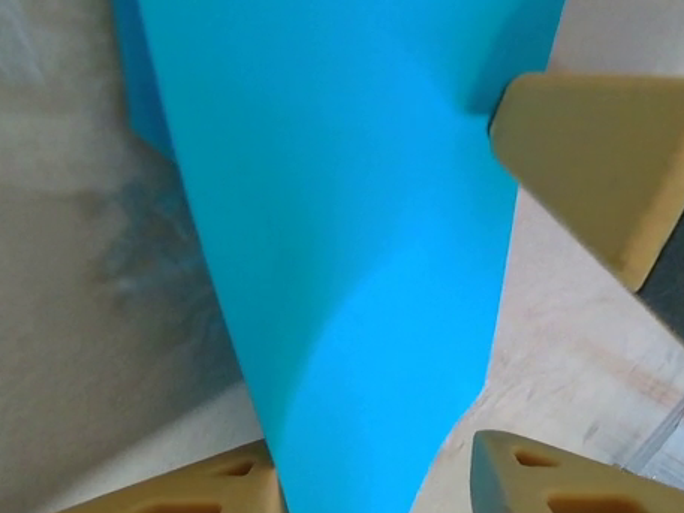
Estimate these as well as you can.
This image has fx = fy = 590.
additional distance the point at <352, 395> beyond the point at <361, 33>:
3.6 centimetres
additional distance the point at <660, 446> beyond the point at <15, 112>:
59.6 centimetres
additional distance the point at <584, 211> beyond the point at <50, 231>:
2.4 centimetres
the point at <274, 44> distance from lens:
7.9 centimetres
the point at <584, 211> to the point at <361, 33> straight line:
4.7 centimetres
